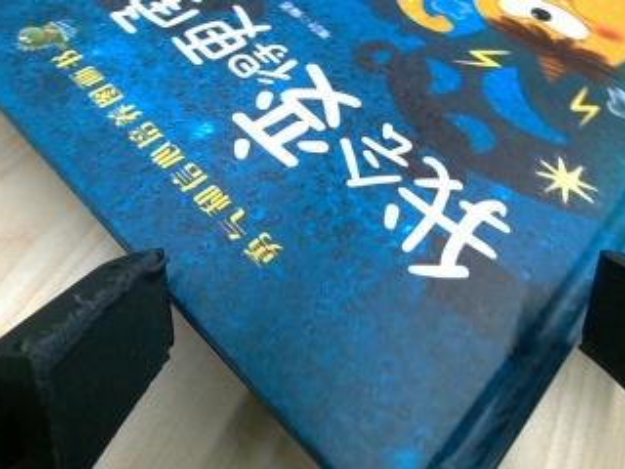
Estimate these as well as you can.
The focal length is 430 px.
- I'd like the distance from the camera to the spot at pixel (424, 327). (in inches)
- 3.4in
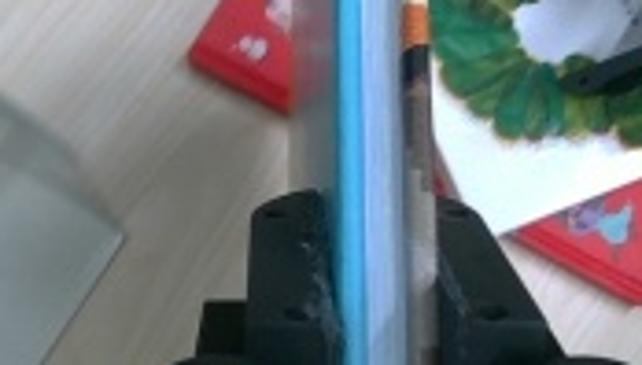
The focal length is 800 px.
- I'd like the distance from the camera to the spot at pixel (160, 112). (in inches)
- 15.1in
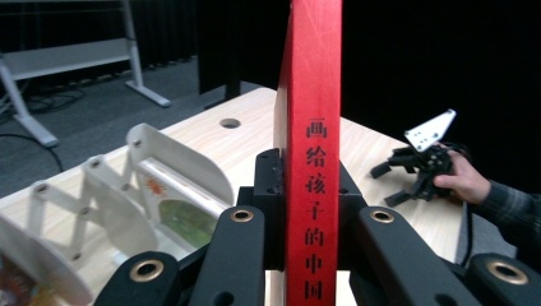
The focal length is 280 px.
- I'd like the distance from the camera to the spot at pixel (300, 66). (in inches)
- 2.6in
